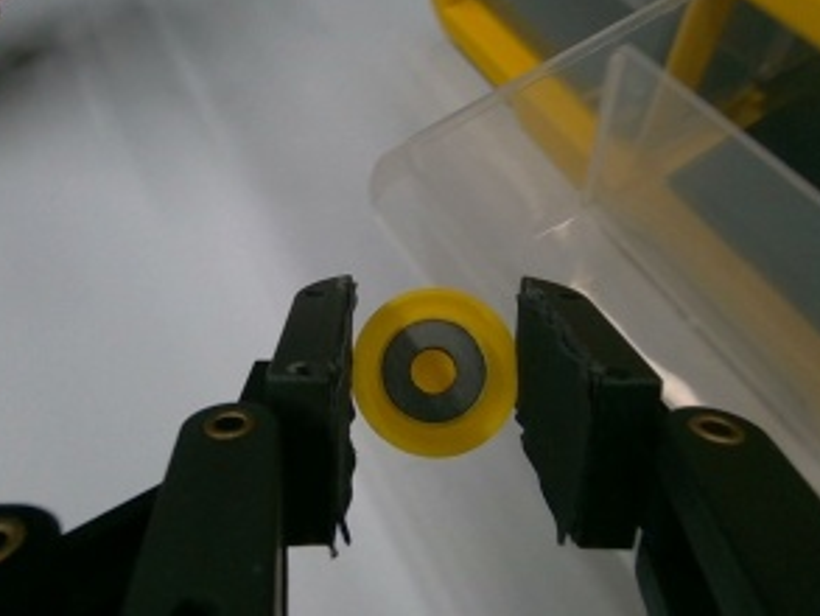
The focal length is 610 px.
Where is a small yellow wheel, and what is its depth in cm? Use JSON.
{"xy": [435, 348], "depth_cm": 8.9}
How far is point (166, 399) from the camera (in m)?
0.239
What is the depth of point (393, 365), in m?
0.086
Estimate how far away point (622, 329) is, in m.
0.224
